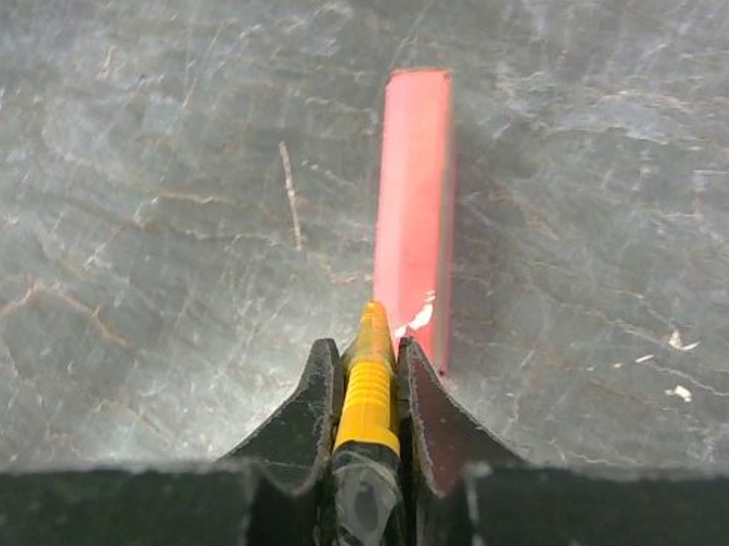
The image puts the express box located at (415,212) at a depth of 233 millimeters.
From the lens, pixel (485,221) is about 311 millimeters away.
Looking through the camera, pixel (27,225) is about 379 millimeters away.
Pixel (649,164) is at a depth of 298 millimeters.
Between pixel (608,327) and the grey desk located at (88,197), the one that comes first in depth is pixel (608,327).
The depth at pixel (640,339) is 279 millimeters.
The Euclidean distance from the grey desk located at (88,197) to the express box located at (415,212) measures 243 millimeters.
